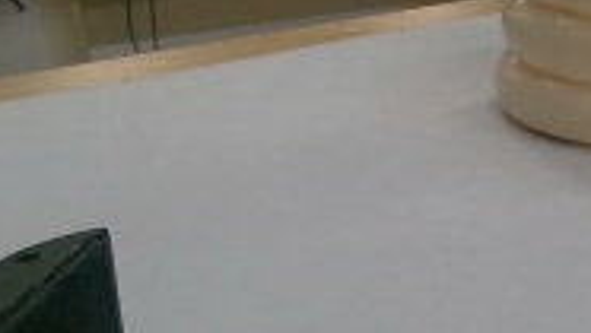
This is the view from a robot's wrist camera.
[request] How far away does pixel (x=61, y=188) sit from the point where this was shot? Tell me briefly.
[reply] 33.0cm.
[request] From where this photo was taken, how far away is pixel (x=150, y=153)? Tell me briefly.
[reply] 35.7cm or so.
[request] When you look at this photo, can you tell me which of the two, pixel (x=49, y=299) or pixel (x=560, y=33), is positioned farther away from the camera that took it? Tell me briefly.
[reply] I'd go with pixel (x=560, y=33).
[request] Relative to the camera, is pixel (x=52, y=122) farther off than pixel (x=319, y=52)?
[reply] No
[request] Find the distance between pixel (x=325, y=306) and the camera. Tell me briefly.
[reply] Close to 24.6cm.
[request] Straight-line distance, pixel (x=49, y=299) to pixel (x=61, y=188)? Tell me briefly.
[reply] It's about 26.5cm.
